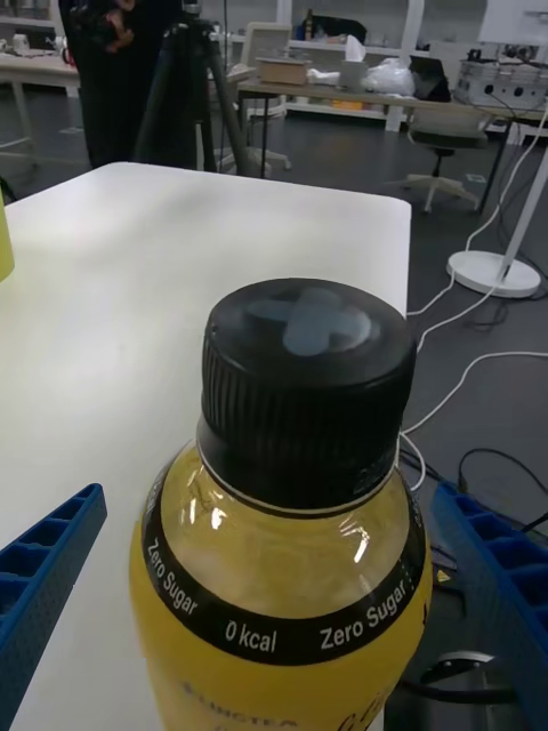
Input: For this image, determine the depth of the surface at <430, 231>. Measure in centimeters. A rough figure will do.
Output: Around 286 cm.
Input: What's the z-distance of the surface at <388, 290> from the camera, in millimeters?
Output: Around 531 mm.
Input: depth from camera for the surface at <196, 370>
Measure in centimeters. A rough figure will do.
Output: Around 39 cm.
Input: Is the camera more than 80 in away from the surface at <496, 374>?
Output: No.
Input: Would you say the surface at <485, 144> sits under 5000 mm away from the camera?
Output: Yes.
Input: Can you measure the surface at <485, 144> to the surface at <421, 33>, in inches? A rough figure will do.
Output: Around 113 in.
